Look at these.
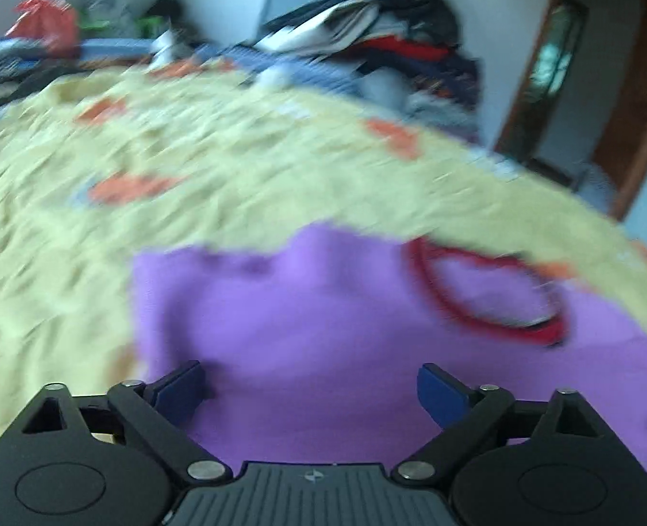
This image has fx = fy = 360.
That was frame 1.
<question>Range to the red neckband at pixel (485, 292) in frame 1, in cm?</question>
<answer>24.6 centimeters</answer>
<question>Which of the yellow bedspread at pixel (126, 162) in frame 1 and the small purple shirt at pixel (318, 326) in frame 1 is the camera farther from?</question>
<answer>the yellow bedspread</answer>
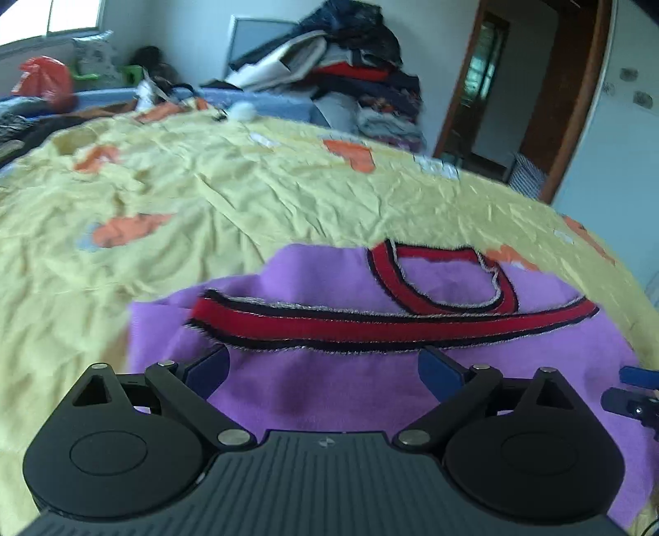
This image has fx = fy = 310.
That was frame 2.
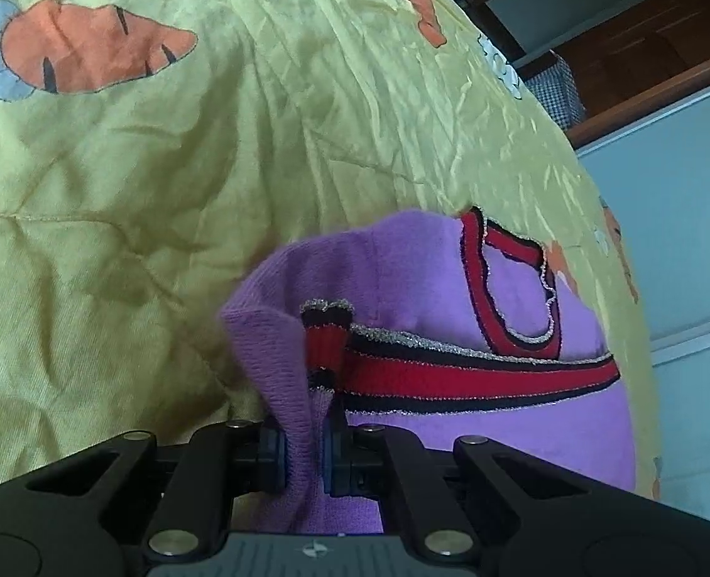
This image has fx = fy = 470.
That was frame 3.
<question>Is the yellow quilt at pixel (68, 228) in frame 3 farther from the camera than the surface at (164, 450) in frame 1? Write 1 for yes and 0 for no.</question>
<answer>1</answer>
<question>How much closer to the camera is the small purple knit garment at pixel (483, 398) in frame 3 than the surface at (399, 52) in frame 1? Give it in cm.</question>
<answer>135.2 centimeters</answer>
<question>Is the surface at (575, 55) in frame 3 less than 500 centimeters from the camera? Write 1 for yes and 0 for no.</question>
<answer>1</answer>
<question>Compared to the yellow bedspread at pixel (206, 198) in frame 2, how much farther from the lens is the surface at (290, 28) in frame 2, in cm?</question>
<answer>140.7 centimeters</answer>
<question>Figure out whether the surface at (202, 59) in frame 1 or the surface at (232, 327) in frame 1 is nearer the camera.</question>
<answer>the surface at (232, 327) in frame 1</answer>
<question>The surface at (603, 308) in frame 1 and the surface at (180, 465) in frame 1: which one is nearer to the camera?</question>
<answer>the surface at (180, 465) in frame 1</answer>
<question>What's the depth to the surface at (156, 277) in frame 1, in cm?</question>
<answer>17.4 centimeters</answer>
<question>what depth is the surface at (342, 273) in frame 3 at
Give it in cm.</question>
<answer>18.9 centimeters</answer>
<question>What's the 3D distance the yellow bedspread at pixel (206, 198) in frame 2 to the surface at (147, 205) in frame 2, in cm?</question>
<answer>6.4 centimeters</answer>
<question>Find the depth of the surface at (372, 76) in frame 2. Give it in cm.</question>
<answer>153.9 centimeters</answer>
